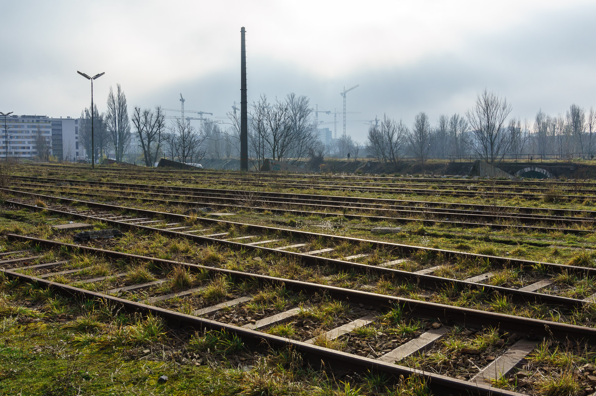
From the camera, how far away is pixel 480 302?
17.8ft

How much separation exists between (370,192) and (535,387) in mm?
16165

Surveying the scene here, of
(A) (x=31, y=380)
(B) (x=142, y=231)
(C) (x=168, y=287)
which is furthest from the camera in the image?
(B) (x=142, y=231)

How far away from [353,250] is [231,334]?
4.35 m

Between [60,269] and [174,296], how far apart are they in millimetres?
2756

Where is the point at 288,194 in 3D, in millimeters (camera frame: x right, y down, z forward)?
(-387, -143, 17859)

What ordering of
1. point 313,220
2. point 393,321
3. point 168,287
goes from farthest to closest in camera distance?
point 313,220 > point 168,287 > point 393,321

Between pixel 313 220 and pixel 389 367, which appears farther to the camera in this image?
pixel 313 220

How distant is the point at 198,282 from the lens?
6438mm

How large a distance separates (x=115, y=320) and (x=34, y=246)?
5.25 meters

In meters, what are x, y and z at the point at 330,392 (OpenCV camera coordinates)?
(0.24, 1.48, 3.30)

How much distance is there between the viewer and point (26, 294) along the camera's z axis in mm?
5953

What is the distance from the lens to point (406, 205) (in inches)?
582

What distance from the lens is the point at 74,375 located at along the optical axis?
11.8 feet

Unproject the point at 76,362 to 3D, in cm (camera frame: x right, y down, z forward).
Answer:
(-197, 146, 388)

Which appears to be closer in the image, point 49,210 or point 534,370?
point 534,370

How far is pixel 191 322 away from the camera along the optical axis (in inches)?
184

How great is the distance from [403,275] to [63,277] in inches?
198

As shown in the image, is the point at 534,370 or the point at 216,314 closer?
the point at 534,370

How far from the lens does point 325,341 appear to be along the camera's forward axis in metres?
4.12

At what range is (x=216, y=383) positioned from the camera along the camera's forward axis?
3525 millimetres

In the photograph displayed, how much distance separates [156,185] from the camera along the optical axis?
2192 cm

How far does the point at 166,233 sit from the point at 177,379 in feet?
22.2
